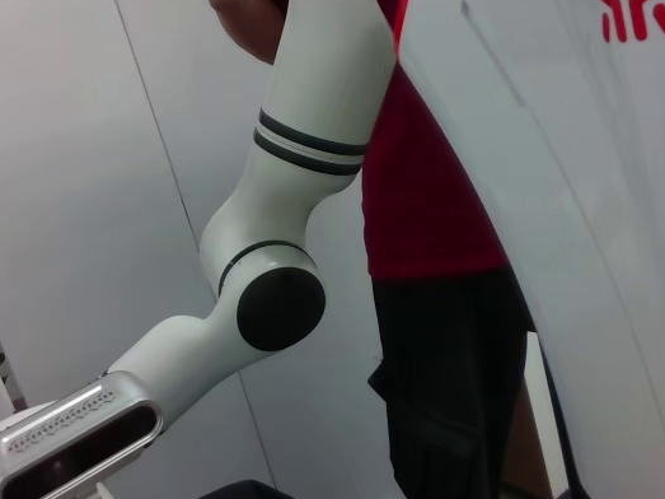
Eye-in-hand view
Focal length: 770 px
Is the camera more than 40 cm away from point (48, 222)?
Yes.

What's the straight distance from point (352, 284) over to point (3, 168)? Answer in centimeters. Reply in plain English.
The estimated distance from point (3, 168) to point (352, 284) is 47.4 cm.

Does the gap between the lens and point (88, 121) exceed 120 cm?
No.

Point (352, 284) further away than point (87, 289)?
Yes.

